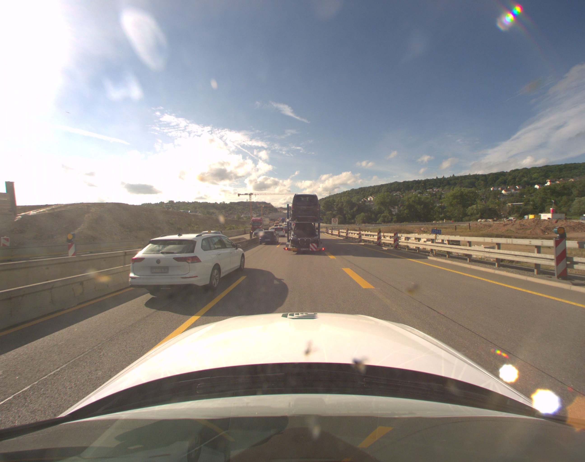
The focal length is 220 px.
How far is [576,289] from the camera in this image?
17.5 ft

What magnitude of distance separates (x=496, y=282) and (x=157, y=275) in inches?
342

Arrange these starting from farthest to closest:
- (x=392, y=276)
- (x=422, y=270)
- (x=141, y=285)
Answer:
(x=422, y=270) > (x=392, y=276) > (x=141, y=285)

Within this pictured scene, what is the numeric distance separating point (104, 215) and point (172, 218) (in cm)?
1373

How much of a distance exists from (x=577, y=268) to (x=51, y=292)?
12.1 metres

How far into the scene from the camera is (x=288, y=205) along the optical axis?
55.5 feet

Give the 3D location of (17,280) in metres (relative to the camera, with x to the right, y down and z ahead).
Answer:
(-6.82, 1.24, 5.36)

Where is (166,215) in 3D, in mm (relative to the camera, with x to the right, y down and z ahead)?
(-22418, -2417, 37704)

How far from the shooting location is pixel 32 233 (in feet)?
55.6

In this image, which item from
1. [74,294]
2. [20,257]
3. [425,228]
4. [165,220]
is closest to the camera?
[74,294]

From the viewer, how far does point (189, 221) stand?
4432cm

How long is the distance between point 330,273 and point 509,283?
4991 mm

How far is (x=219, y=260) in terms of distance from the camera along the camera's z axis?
5937mm

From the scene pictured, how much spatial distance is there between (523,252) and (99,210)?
114 ft

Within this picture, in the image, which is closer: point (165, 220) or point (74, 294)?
point (74, 294)

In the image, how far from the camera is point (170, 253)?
14.8ft

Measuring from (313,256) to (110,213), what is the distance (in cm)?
2680

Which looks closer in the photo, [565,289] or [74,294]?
[74,294]

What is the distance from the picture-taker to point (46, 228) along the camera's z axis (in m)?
18.1

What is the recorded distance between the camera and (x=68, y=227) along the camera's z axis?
20.0 m

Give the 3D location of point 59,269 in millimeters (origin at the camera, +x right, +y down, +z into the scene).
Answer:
(-6724, 1124, 6215)

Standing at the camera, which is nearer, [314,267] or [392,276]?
[392,276]

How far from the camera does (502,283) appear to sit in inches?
239
